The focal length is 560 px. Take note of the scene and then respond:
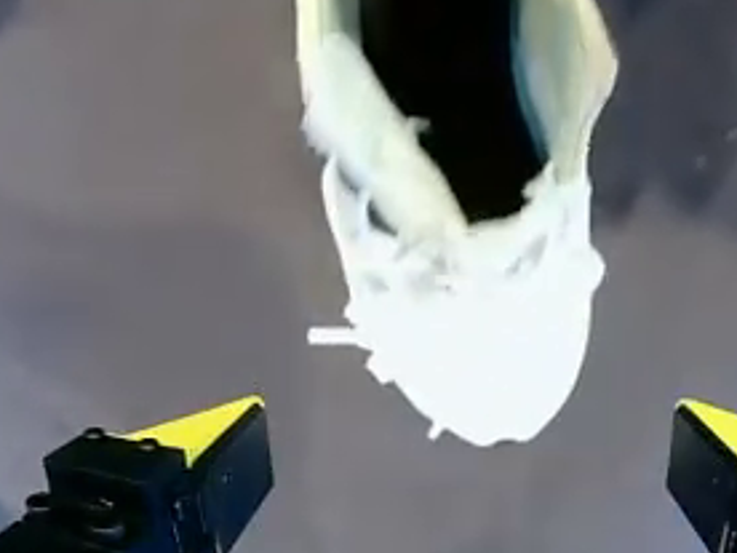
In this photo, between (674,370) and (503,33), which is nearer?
(503,33)

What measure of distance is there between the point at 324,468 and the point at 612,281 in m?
0.199

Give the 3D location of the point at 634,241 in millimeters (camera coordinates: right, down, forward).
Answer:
(127, -15, 249)

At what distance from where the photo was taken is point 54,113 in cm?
25.9

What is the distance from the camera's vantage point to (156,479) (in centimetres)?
7.4

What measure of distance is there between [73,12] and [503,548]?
1.348 ft

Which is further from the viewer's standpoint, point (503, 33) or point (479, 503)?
point (479, 503)

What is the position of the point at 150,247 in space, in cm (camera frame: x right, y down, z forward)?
(-11.6, -1.3, 28.2)

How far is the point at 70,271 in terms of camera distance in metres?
0.296

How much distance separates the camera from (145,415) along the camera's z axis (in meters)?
0.331

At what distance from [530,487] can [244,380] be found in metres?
0.180

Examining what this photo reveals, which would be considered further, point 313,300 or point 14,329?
point 14,329

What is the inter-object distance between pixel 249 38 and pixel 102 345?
20.0 centimetres

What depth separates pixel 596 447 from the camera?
0.302m

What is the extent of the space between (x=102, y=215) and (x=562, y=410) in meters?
0.270

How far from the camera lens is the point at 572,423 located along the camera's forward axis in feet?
0.972

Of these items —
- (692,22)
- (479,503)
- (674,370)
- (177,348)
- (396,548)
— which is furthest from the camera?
(396,548)

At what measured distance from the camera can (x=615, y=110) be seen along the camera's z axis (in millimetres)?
225

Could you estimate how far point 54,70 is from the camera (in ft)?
0.820

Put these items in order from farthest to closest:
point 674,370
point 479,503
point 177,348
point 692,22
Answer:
1. point 479,503
2. point 177,348
3. point 674,370
4. point 692,22

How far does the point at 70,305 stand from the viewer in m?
0.306

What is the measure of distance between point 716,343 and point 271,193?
249 millimetres

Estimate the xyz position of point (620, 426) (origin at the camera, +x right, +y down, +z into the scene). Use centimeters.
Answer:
(14.1, 9.0, 29.4)
